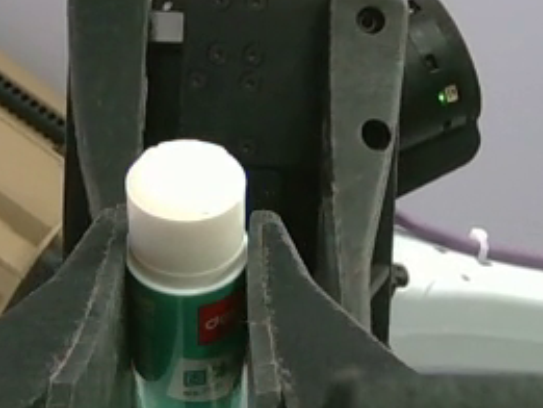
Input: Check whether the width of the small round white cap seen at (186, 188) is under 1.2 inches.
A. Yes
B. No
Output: A. Yes
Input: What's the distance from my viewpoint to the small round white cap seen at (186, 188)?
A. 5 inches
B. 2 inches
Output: A. 5 inches
